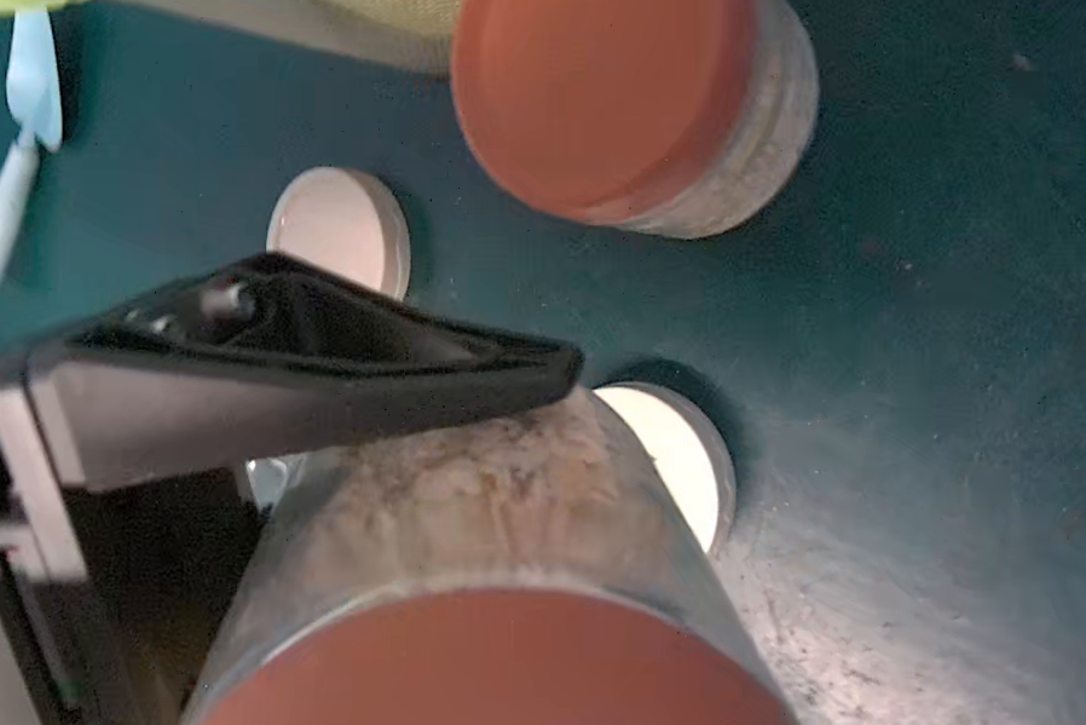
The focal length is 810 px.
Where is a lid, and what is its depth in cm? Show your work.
Location: (610, 16)
Edges: (465, 5), (747, 87)
Apparent size = sqrt((747 - 465)^2 + (87 - 5)^2) = 294 px
Actual size: about 8.1 cm
Distance from the camera = focal length * actual size / apparent size = 810 * 8.1 / 294 = 22.3 cm
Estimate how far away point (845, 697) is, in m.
0.296
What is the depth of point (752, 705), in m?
0.077
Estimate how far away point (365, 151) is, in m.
0.400
